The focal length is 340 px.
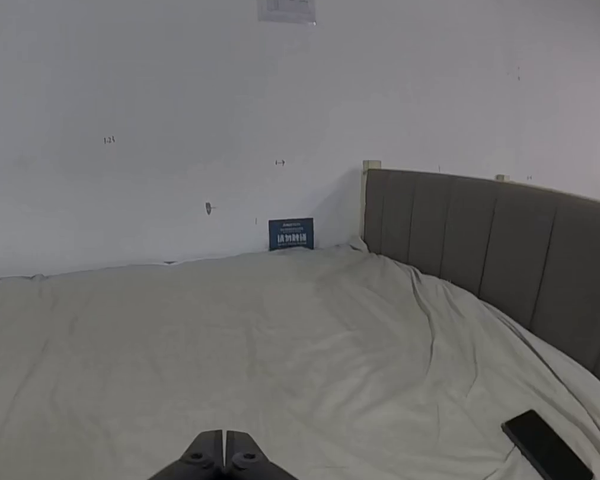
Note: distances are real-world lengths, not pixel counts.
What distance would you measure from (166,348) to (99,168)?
2.649 feet

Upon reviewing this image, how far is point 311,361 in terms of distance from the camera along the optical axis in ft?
1.75

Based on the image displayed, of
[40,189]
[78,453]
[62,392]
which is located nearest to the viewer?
[78,453]

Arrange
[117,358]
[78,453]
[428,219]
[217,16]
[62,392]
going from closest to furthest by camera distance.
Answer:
[78,453], [62,392], [117,358], [428,219], [217,16]

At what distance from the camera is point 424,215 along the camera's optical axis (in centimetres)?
90.5

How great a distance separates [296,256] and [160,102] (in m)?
0.72

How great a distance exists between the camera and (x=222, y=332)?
619mm

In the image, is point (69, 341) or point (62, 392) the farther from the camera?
point (69, 341)

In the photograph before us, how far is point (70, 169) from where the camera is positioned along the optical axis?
0.99 m

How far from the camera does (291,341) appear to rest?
59.3 cm

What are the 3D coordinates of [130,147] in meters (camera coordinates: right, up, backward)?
(-0.577, 0.342, -1.054)

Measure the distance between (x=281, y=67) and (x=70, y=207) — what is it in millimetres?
928

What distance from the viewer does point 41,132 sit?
930mm

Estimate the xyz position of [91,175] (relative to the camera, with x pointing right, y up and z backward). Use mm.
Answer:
(-720, 255, -1024)

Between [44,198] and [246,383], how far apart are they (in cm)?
105.1

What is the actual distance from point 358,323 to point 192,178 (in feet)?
2.61

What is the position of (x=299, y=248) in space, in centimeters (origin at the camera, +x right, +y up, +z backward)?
(-0.3, -3.2, -127.7)

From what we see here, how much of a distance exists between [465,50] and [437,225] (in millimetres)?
1150

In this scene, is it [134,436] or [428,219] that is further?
[428,219]

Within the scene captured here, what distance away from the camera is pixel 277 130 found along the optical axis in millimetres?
1208

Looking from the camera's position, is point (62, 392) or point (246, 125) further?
point (246, 125)

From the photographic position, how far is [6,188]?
913 millimetres

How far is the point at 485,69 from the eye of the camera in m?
1.45
